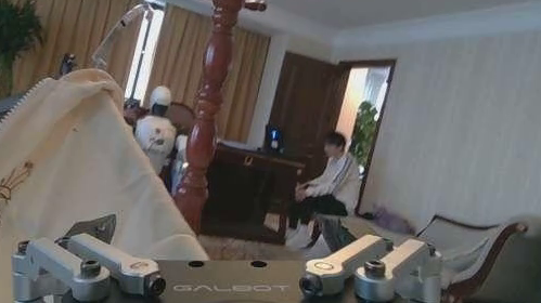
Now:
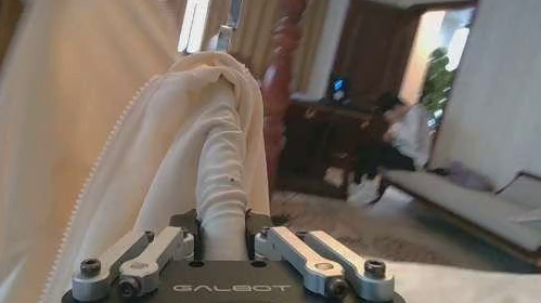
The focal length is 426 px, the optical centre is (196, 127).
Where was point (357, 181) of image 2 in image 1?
[293, 226]
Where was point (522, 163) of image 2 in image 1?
[437, 207]
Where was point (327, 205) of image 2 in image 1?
[266, 249]
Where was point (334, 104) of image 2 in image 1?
[271, 152]
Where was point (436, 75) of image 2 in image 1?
[363, 126]
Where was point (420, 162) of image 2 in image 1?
[350, 207]
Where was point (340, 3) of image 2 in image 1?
[277, 58]
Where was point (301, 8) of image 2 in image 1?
[222, 77]
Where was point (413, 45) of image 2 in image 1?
[344, 98]
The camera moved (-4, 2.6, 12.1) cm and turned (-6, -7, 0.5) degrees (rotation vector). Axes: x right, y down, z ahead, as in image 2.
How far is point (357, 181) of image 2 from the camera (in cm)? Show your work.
In image 1: (293, 226)
Lens distortion: small
Corrected for the turn = (293, 226) rotated by (6, 7, -0.5) degrees = (348, 181)
Shift in x = 348 - 357 = -9 px, too small to triangulate
Depth by eye ≈ 378.2 cm
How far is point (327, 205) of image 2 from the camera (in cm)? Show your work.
In image 1: (266, 249)
Lens distortion: small
Corrected for the turn = (266, 249) rotated by (6, 7, -0.5) degrees = (319, 204)
Shift in x = 319 - 327 = -8 px, too small to triangulate
Depth by eye ≈ 338.4 cm
